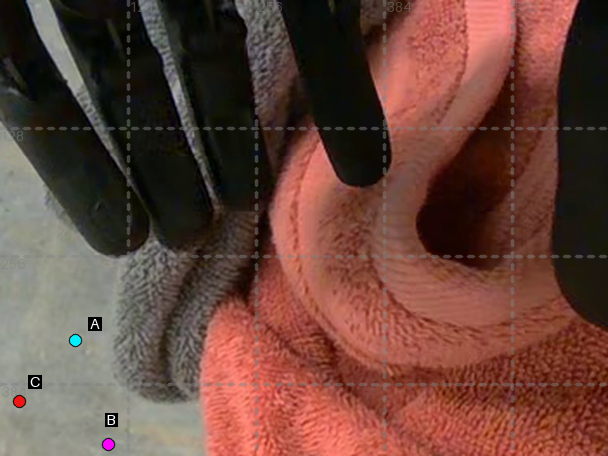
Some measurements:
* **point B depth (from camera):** 43.5 cm
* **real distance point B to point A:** 7.2 cm
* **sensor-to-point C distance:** 41.8 cm
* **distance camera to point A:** 43.5 cm
